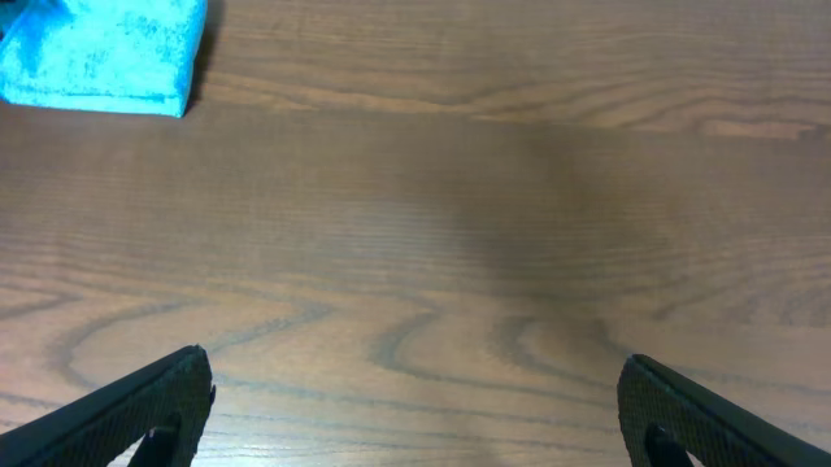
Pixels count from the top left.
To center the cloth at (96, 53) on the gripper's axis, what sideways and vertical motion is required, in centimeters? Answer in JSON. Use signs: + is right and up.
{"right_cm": -26.4, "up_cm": 6.2}
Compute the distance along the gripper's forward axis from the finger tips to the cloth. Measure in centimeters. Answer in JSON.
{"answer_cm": 30.3}
